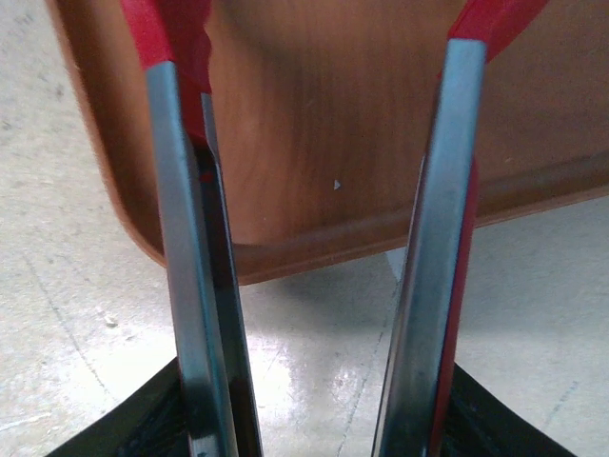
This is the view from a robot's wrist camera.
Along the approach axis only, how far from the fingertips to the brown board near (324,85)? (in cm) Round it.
Around 5 cm
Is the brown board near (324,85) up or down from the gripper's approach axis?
Up
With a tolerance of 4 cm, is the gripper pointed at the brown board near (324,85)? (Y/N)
N
